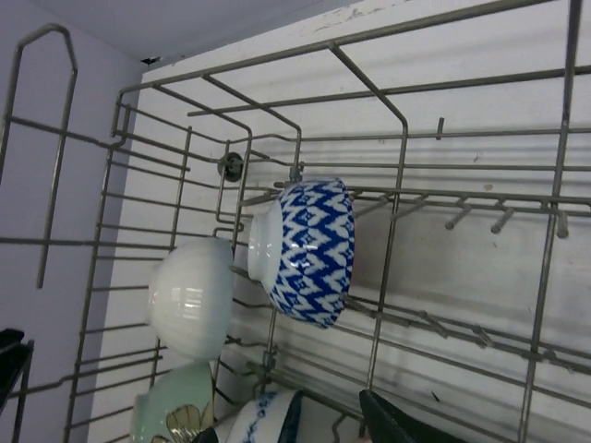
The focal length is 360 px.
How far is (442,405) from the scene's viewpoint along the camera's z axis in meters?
0.268

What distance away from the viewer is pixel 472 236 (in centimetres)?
26.8

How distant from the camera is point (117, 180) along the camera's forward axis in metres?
0.615

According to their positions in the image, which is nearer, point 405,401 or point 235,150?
point 405,401

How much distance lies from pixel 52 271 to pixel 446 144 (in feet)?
2.016

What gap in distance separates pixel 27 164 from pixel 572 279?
26.05 inches

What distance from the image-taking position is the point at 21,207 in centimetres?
53.6

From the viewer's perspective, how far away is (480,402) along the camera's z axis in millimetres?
256

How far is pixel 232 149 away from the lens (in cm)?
43.1

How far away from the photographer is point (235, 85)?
435mm

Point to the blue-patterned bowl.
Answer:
[309,249]

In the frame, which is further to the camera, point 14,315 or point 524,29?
point 14,315

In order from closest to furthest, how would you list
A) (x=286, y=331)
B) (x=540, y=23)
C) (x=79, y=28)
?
(x=540, y=23), (x=286, y=331), (x=79, y=28)

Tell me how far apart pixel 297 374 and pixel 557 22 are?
34.6 centimetres

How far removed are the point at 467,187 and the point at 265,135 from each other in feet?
0.708

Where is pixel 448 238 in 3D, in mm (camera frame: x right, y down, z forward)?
(111, 9, 278)

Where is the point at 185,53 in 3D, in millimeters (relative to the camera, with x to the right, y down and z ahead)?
(-180, -266, 550)

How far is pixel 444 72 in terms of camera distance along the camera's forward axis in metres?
0.288
